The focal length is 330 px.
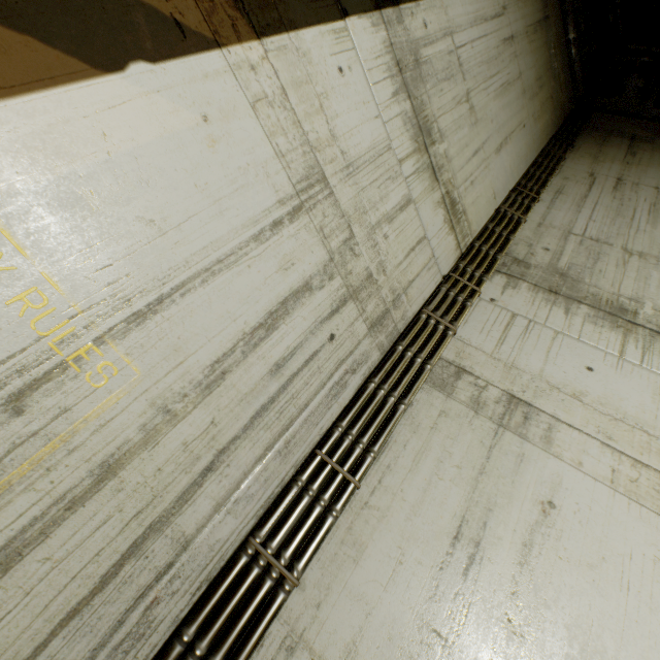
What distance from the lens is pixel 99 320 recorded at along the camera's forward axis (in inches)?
52.4

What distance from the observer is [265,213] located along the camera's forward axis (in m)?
1.83

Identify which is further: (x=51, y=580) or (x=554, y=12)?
(x=554, y=12)

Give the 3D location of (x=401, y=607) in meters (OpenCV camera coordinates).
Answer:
(0.35, 1.35, 1.61)

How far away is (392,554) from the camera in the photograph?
1.74m

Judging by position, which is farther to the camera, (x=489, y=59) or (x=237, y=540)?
(x=489, y=59)

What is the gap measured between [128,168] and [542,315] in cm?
310

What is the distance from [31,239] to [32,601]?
1317 millimetres

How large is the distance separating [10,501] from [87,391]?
0.42m

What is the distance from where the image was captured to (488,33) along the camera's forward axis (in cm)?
371

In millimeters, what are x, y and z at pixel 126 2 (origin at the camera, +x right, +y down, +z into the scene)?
(-858, -1379, 1390)

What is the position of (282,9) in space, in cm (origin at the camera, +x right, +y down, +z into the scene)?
(-28, -184, 190)

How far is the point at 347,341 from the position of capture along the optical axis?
7.41 feet

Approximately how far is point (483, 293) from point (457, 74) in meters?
2.20

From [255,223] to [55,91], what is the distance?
2.93 ft

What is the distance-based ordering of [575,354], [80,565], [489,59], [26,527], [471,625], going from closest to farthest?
1. [26,527]
2. [80,565]
3. [471,625]
4. [575,354]
5. [489,59]

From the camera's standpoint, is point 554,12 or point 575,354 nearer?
point 575,354

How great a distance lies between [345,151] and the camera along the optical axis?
2.24 meters

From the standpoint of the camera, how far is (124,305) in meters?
1.39

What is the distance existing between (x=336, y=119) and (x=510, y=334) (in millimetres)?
2094

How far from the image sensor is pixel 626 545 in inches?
69.7

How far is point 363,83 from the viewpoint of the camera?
2.36 metres

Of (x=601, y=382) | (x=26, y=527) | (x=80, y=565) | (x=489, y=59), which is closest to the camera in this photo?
(x=26, y=527)
